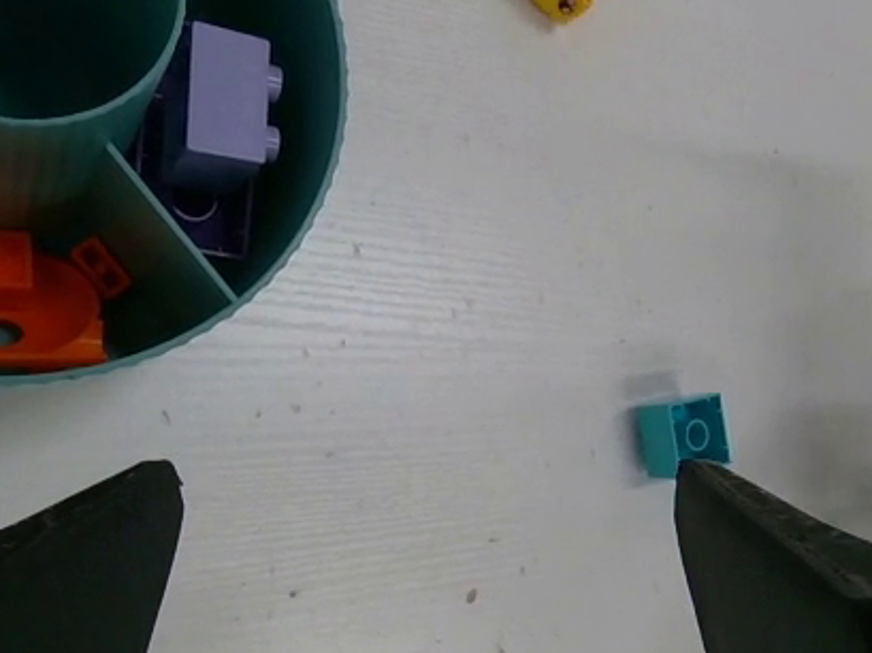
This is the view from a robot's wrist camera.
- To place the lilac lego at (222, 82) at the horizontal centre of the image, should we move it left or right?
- Right
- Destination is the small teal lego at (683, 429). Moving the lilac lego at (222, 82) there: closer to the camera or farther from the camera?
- Farther
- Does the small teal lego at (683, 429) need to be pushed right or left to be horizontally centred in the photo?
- Left
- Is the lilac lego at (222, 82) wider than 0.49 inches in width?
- Yes
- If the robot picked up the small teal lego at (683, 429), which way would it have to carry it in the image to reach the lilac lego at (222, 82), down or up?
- Up
